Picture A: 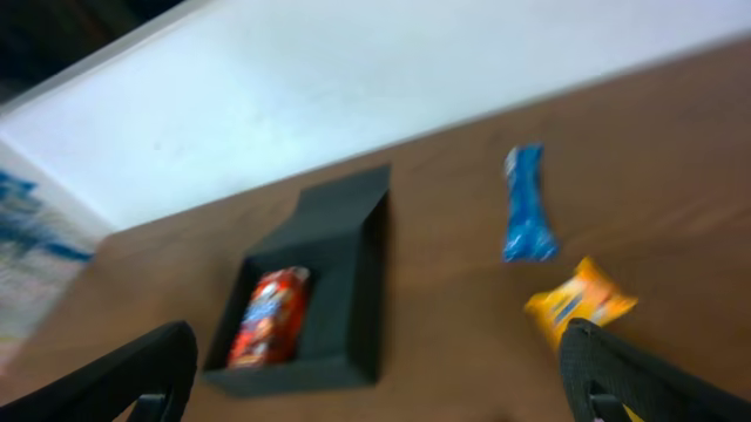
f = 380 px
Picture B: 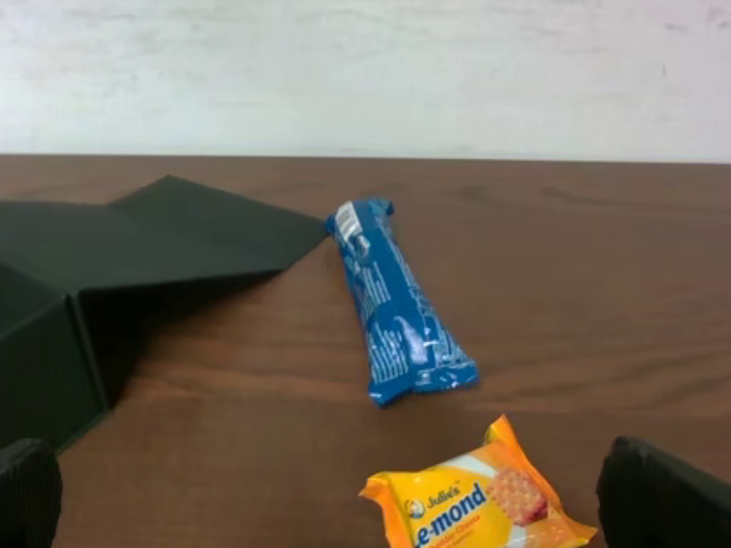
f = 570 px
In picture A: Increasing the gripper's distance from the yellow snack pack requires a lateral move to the left.
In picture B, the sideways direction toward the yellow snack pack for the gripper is right.
